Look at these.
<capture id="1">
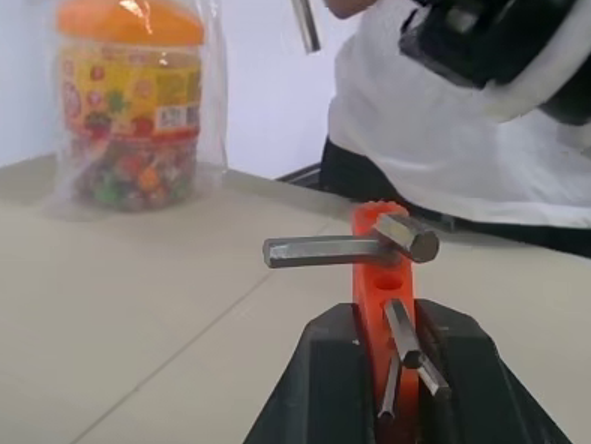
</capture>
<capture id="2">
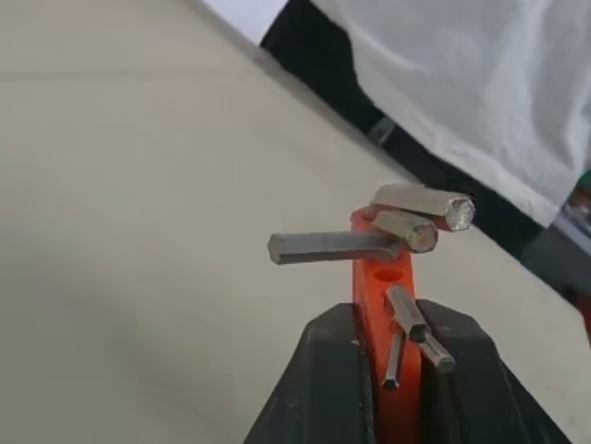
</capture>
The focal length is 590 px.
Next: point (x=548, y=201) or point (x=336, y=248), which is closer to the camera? point (x=336, y=248)
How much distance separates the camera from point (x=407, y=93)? 607mm
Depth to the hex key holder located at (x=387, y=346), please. 80mm
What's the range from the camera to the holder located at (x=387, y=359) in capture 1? 77mm
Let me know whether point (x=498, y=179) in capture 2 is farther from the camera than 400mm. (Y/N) Y
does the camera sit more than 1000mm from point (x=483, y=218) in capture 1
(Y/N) N
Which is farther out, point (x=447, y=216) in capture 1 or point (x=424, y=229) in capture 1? point (x=447, y=216) in capture 1
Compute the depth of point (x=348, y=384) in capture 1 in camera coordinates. 69mm
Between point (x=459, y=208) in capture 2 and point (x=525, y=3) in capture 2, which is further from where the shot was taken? point (x=525, y=3) in capture 2
